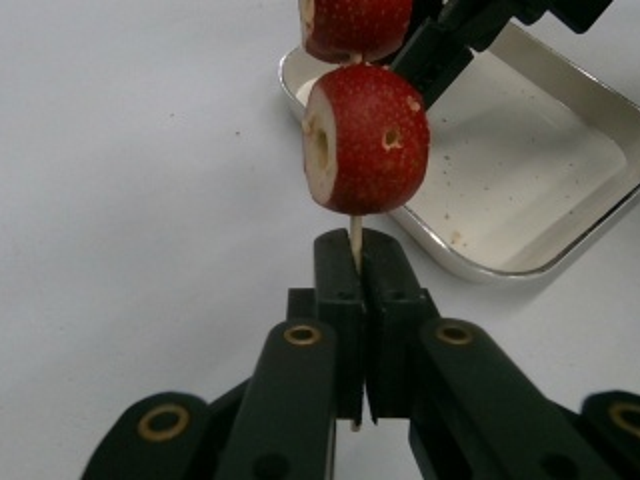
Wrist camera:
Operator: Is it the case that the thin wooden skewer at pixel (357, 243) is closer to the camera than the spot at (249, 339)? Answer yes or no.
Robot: Yes.
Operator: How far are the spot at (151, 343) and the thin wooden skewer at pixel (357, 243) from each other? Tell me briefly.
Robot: Approximately 9 cm.
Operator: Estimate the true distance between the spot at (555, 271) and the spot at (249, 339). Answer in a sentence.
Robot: It comes to 13 cm.
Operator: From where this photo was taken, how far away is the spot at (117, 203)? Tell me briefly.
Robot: Looks like 17 cm.
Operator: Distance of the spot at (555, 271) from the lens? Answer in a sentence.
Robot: I'd estimate 18 cm.
